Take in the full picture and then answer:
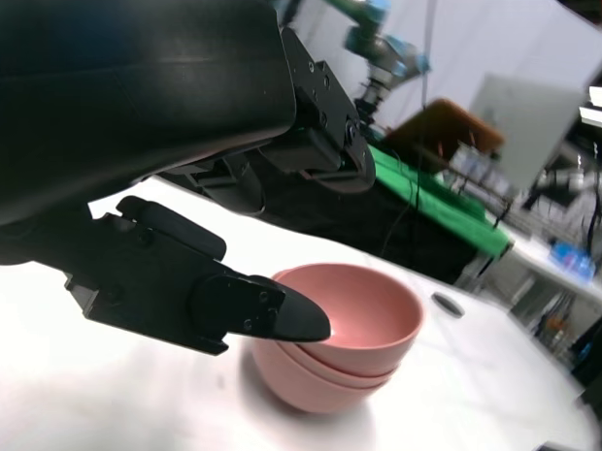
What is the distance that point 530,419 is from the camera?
455mm

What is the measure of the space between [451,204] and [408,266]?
0.705 feet

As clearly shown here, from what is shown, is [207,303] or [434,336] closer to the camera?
[207,303]

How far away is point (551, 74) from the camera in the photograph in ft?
6.61

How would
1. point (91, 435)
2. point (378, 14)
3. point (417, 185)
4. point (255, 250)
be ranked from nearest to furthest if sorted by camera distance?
point (91, 435), point (255, 250), point (417, 185), point (378, 14)

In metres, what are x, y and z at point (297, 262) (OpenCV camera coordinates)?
(-0.005, 0.050, 0.519)

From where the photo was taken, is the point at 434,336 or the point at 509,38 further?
the point at 509,38

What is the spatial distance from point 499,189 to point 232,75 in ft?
4.08

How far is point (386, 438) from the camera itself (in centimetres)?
31.6

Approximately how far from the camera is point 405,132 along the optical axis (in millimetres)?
1227

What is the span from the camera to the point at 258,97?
0.08 m

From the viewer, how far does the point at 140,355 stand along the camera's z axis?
271mm

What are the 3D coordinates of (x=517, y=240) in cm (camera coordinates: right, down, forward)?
(74.9, 5.1, 132.2)

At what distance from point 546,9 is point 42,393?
96.60 inches

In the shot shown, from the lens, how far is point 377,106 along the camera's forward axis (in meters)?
1.43

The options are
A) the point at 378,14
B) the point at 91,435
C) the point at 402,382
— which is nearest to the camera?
the point at 91,435

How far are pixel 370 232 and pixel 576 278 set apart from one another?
2.474 feet

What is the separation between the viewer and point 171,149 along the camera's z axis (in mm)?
67

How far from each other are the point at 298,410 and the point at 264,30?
28.4cm

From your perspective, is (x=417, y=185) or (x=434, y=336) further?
(x=417, y=185)

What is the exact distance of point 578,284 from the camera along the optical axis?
118.9 cm

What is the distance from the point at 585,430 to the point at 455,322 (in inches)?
8.05

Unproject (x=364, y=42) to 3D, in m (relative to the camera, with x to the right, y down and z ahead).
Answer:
(0.214, -0.620, 1.291)
